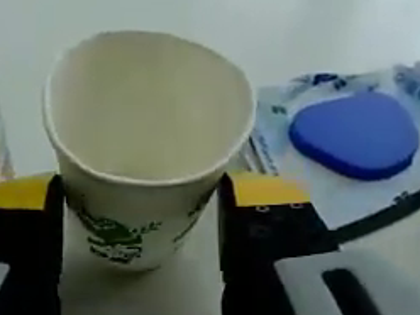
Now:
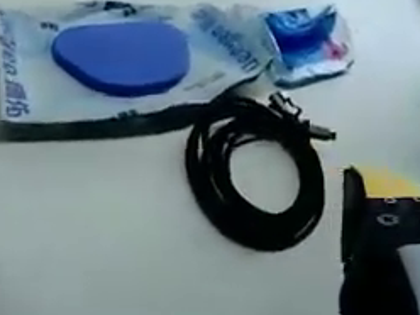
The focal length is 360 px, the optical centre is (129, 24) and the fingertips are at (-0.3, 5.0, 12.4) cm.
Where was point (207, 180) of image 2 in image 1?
out of view
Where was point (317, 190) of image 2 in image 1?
out of view
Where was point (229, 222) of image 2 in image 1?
out of view
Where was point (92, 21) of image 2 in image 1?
[312, 98]
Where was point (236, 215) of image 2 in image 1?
out of view
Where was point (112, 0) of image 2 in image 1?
[319, 73]
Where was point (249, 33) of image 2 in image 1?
out of view
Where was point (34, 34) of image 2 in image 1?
[272, 122]
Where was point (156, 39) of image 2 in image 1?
[381, 111]
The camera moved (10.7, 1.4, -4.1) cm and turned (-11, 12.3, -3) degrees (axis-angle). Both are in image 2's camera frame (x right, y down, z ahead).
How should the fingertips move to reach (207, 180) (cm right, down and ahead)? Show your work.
Match in image 1: out of view, so can't triangulate
Estimated depth ≈ 19.9 cm
Right of the camera ≈ 4.7 cm
Down from the camera ≈ 9.4 cm
Offset = (right, down, depth) - fingertips = (4.7, 9.4, 19.9) - (-0.3, 5.0, 12.4) = (5.0, 4.4, 7.5) cm
Between the fingers? no
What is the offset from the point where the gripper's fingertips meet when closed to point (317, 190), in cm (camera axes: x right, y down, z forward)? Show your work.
Match in image 1: out of view, so can't triangulate
Estimated depth ≈ 20.2 cm
Right of the camera ≈ 12.9 cm
Down from the camera ≈ 11.3 cm
Offset = (right, down, depth) - fingertips = (12.9, 11.3, 20.2) - (-0.3, 5.0, 12.4) = (13.2, 6.3, 7.8) cm
Between the fingers? no
